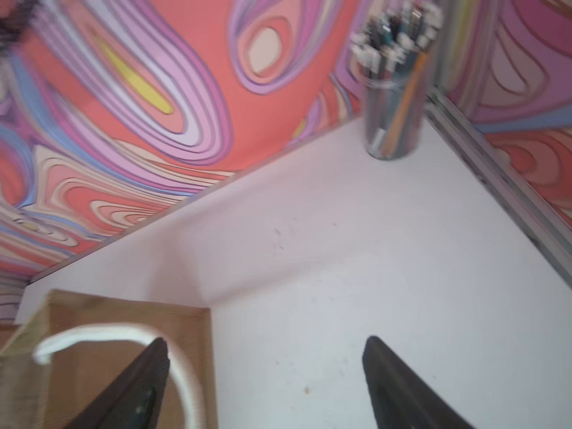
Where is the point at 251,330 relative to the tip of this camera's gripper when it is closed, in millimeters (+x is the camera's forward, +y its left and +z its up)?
(284, 49, -122)

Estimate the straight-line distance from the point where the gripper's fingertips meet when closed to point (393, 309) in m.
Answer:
0.288

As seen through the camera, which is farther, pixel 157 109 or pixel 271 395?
pixel 157 109

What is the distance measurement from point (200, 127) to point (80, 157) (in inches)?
9.63

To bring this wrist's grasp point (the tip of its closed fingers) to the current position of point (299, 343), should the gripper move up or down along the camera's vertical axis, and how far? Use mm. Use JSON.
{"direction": "down", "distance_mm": 123}

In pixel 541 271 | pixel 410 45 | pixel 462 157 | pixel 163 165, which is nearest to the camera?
pixel 410 45

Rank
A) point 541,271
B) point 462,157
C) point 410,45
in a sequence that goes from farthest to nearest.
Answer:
point 462,157 → point 541,271 → point 410,45

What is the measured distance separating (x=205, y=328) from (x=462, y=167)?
1.560 feet

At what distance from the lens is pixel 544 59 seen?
302 millimetres

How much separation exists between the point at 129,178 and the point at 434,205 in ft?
1.911

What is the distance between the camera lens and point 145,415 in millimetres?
75

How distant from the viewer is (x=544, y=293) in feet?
0.976

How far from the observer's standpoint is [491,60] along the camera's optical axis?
0.358 m

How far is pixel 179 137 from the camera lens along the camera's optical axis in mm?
458

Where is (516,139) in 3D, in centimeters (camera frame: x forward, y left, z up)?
(37.4, -32.9, 10.1)

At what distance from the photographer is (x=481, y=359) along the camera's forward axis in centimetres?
28.8

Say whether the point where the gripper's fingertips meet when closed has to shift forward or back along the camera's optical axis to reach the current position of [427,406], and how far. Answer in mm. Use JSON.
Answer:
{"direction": "back", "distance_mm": 29}

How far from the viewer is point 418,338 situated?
0.312 metres

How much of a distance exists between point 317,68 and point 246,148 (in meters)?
0.201

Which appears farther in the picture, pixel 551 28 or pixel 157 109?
pixel 157 109

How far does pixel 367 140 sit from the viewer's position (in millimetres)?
414

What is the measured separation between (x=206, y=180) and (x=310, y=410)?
0.453 meters

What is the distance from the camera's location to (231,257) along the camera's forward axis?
17.82 inches

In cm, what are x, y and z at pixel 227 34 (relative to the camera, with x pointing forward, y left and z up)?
(35.3, 8.9, 25.2)

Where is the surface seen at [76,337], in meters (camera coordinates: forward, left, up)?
(0.210, 0.197, -0.108)

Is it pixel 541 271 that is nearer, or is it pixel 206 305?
pixel 541 271

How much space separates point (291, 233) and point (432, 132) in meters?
0.289
